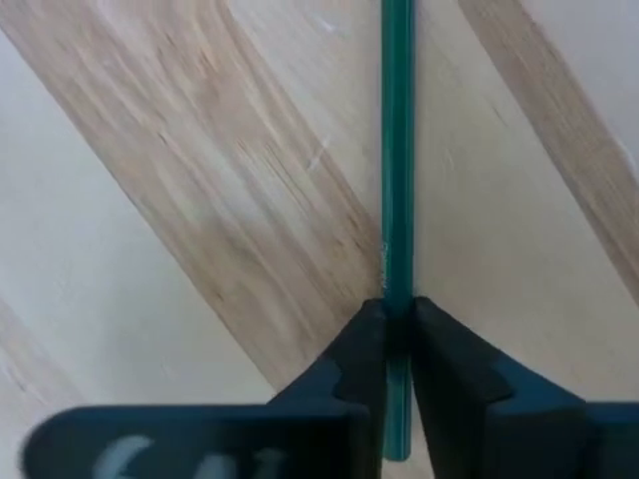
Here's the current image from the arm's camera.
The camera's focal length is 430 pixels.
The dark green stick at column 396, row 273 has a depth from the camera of 9.3 cm.
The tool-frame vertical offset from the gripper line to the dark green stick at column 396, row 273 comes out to 1.7 cm up.
